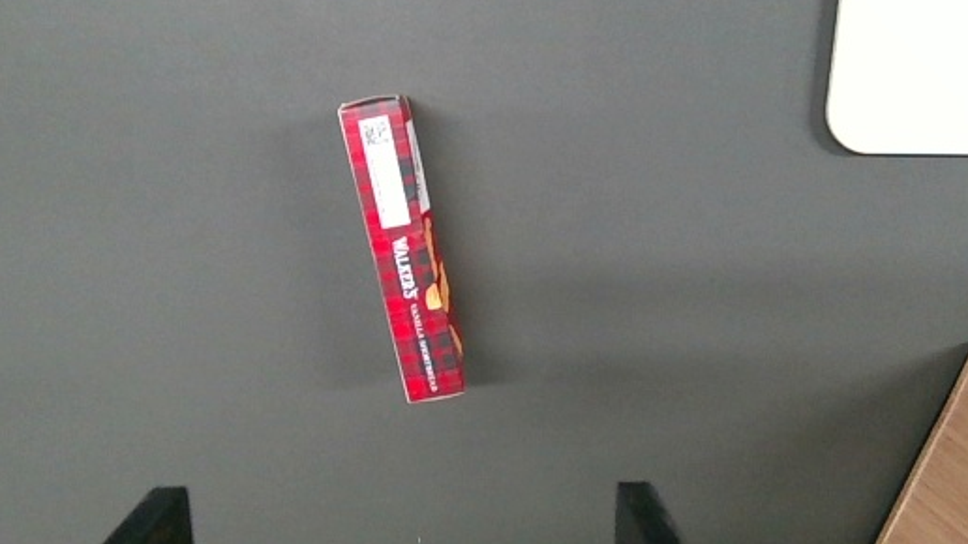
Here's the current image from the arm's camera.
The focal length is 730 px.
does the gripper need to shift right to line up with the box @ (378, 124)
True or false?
False
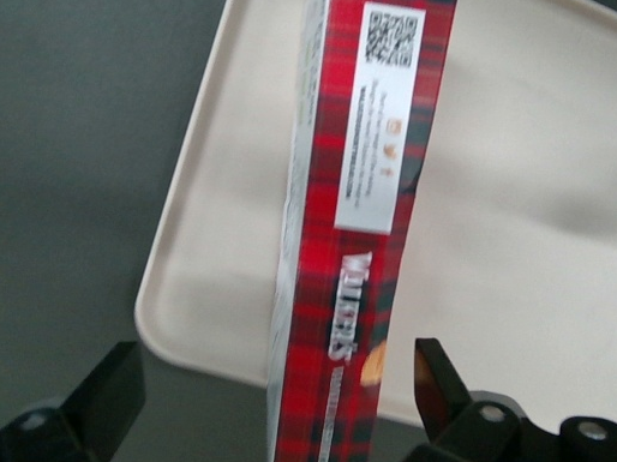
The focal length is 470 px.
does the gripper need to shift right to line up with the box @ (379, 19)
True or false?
True
